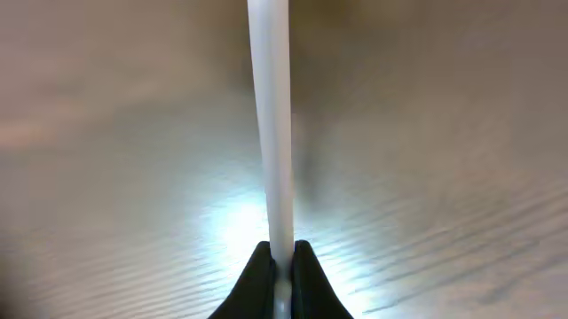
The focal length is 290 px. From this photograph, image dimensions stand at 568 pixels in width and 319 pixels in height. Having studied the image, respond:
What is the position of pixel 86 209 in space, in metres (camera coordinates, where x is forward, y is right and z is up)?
(0.174, -0.119, -0.031)

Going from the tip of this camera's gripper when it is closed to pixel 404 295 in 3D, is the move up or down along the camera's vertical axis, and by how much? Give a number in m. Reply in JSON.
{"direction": "down", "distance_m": 0.051}

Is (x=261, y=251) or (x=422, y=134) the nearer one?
(x=261, y=251)

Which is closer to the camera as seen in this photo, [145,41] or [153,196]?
[145,41]

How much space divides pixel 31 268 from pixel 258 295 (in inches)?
8.08

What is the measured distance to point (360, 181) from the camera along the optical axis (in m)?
0.160

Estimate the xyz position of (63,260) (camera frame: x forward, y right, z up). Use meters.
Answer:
(0.185, -0.141, -0.066)

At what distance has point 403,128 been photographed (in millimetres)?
151

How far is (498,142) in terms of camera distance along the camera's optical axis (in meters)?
0.150

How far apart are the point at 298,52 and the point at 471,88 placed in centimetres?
8.9

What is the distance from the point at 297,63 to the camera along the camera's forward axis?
0.145 meters

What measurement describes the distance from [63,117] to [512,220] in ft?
0.849

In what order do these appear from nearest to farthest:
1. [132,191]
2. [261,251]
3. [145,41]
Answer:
[261,251] → [145,41] → [132,191]

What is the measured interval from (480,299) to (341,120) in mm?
143

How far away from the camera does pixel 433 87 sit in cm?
14.4

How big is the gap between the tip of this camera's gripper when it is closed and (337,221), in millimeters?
79

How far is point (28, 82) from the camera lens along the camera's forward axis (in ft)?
0.508

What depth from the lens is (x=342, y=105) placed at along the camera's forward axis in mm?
149

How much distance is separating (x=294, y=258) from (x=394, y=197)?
95 millimetres

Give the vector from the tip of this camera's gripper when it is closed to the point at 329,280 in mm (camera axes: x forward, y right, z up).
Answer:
(83, 30, -41)

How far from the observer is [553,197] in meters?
0.156

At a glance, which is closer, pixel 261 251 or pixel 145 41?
pixel 261 251

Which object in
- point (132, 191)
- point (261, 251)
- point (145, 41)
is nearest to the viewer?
point (261, 251)

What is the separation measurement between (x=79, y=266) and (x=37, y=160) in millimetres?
72

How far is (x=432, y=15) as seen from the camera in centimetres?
13.6

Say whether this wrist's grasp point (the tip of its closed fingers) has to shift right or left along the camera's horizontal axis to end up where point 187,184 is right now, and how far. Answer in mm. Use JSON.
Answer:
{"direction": "left", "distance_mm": 54}

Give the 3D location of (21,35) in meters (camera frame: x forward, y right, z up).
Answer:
(0.149, -0.135, 0.064)
